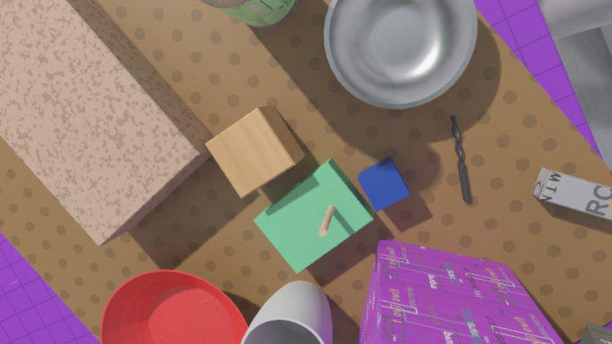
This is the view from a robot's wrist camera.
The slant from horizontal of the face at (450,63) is 59 deg.
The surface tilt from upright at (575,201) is 90 deg.
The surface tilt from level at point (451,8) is 55 deg.
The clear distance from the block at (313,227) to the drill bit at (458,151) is 2.3 inches.
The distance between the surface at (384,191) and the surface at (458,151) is 2.2 inches.
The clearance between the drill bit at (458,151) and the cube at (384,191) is 1.3 inches.
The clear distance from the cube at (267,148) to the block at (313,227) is 0.5 inches.
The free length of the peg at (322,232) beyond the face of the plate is 1.9 inches.
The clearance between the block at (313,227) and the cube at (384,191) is 0.2 inches.
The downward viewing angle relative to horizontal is 76 deg.
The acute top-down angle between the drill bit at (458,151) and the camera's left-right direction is 78 deg.
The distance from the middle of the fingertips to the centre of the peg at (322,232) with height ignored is 0.6 inches.
